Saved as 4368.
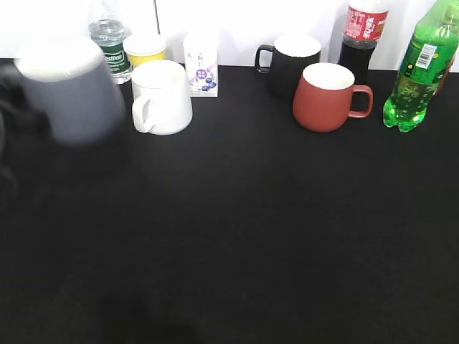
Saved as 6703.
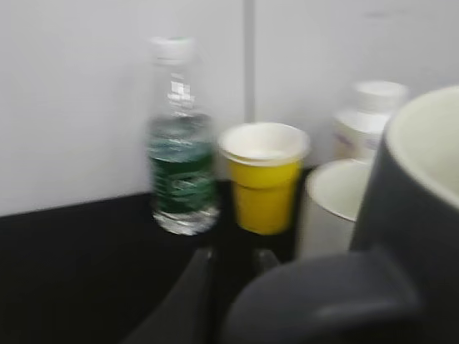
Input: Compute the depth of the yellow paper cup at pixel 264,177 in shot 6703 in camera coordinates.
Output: Estimated at 0.325 m.
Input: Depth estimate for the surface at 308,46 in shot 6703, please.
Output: Estimated at 0.401 m.
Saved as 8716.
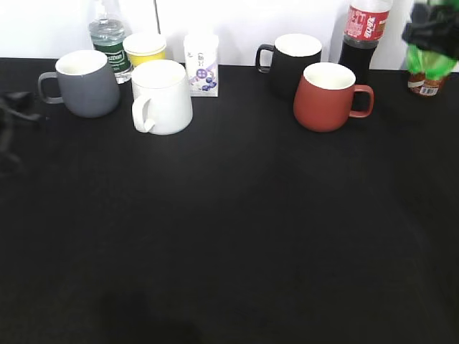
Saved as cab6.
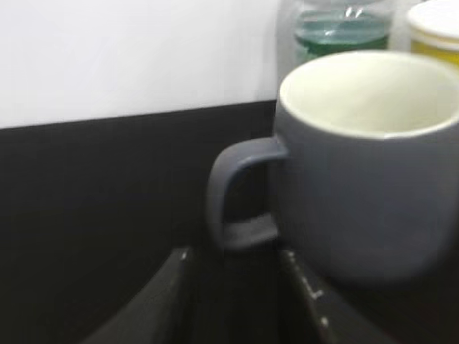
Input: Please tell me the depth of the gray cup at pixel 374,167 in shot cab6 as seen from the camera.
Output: It's about 0.149 m away.
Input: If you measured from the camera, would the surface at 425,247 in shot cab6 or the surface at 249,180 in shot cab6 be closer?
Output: The surface at 425,247 in shot cab6 is closer to the camera.
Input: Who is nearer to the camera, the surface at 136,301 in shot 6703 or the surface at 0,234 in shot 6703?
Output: Pretty sure it's the surface at 136,301 in shot 6703.
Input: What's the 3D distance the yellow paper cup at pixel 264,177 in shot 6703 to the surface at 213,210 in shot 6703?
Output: Just about 0.070 m.
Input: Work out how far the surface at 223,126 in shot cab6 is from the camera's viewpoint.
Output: It's 0.312 m away.
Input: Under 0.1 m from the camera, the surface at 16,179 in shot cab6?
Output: No
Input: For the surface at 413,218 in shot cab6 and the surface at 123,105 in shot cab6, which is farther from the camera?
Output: My answer is the surface at 123,105 in shot cab6.
